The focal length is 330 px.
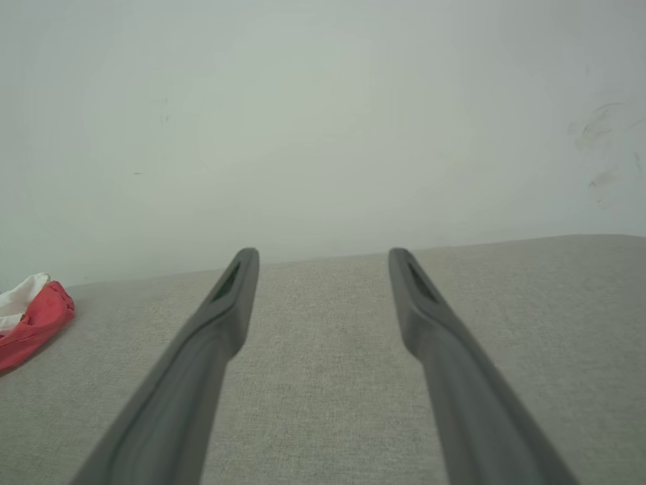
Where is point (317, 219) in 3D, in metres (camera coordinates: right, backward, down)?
(-0.010, -0.658, -0.046)

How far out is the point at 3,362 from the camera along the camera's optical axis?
37.2cm

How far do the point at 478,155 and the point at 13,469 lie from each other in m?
0.696

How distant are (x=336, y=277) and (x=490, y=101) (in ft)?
1.253

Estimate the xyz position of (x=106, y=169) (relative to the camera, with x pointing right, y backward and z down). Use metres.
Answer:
(-0.457, -0.683, -0.155)

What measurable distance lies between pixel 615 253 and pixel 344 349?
0.350m

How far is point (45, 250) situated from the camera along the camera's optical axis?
0.811 meters

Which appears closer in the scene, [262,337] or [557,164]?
[262,337]

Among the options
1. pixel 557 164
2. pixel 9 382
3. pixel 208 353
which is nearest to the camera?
pixel 208 353

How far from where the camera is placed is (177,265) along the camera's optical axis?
2.488 feet

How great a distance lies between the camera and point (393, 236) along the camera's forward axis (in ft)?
2.129

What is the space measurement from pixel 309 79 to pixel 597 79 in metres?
0.449

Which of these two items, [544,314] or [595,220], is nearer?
[544,314]

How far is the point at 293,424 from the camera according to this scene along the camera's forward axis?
9.87 inches

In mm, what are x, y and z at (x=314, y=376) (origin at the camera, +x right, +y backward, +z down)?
(-7, -288, 116)

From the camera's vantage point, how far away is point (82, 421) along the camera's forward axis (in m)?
0.289

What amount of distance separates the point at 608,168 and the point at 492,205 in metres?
0.190

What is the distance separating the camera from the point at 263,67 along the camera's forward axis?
0.554m

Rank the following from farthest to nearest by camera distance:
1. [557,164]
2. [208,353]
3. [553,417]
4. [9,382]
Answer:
1. [557,164]
2. [9,382]
3. [553,417]
4. [208,353]

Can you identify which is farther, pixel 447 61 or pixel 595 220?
pixel 595 220

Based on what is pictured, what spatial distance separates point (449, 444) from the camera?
64mm

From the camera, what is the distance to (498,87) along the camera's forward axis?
51.5 cm

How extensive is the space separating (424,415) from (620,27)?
2.001ft
